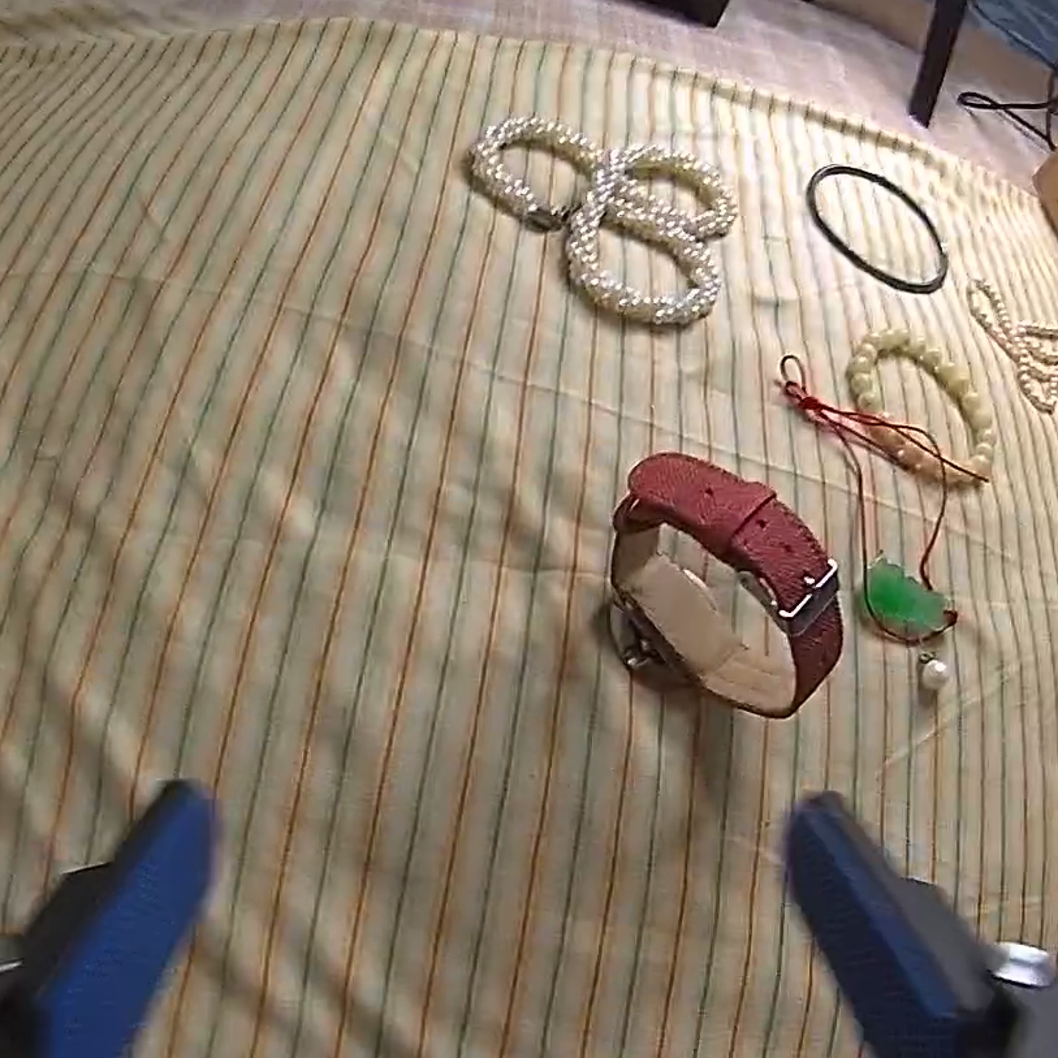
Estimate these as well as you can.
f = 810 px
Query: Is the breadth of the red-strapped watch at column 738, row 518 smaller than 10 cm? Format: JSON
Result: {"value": true}
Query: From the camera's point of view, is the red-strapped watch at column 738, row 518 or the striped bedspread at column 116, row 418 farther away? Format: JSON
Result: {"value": "striped bedspread"}
